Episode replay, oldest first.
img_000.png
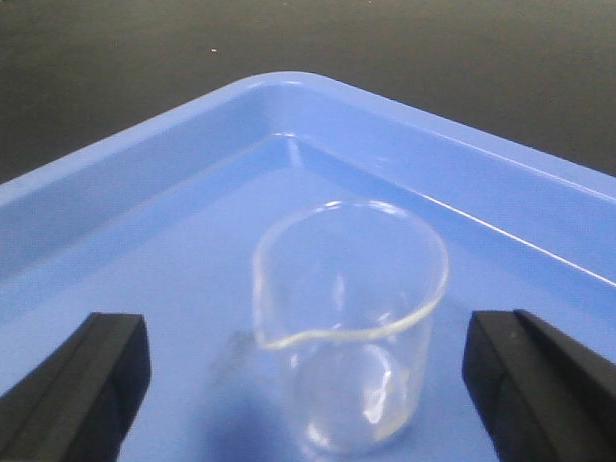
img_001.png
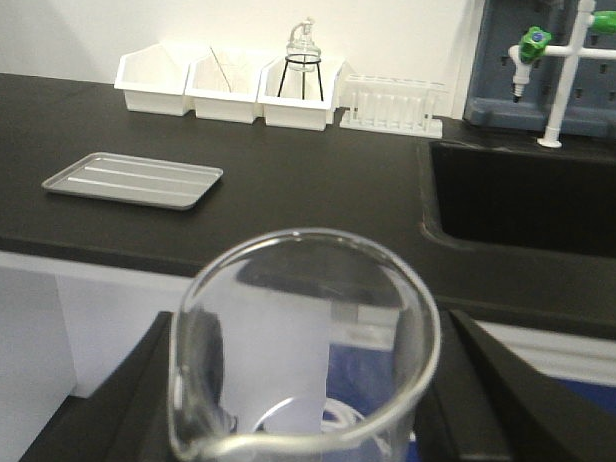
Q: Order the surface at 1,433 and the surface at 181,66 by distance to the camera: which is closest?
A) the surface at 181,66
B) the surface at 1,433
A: B
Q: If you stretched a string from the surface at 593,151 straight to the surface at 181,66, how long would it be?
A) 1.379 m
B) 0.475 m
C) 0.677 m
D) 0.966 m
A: D
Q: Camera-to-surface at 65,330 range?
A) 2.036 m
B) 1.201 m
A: B
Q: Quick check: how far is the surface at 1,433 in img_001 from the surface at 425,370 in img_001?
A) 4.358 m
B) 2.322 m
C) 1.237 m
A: C
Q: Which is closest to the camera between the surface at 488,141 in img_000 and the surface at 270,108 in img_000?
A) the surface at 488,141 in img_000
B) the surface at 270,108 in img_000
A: A
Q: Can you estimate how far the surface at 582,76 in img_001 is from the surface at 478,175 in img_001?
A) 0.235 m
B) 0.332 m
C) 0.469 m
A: B
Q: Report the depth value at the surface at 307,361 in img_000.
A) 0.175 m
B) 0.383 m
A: A
